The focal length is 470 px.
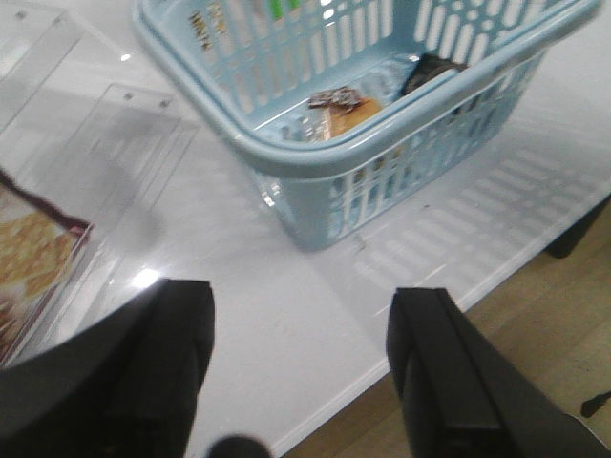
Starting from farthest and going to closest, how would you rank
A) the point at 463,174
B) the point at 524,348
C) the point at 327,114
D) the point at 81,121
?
the point at 524,348 → the point at 81,121 → the point at 463,174 → the point at 327,114

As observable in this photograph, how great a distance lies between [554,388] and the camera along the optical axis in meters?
1.10

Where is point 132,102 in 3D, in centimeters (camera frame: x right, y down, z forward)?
(-20.4, -12.3, 55.1)

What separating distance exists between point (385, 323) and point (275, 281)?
10.3 cm

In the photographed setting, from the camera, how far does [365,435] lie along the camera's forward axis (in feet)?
3.42

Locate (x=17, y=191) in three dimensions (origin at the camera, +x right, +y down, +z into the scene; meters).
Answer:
(-0.233, -0.013, 0.381)

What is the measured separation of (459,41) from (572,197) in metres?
0.19

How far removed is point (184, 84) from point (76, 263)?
23.0cm

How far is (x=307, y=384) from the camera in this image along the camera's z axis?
1.233ft

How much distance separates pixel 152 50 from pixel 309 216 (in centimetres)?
16.3

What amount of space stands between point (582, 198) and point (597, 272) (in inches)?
37.51

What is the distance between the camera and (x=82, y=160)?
1.678ft

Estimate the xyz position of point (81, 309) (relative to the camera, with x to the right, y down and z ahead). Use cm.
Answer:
(-20.1, 9.1, 42.2)

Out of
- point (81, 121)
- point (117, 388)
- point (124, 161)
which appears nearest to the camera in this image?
point (117, 388)

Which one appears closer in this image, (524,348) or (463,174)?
(463,174)

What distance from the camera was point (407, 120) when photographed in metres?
0.27

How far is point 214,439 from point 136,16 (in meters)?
0.32

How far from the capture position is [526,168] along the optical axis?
467 mm

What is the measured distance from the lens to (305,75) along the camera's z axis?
1.657 feet

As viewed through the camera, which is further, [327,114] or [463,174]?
[463,174]

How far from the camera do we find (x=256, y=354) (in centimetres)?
39.1

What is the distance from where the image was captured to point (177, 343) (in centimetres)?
9.1

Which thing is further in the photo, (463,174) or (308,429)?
(463,174)
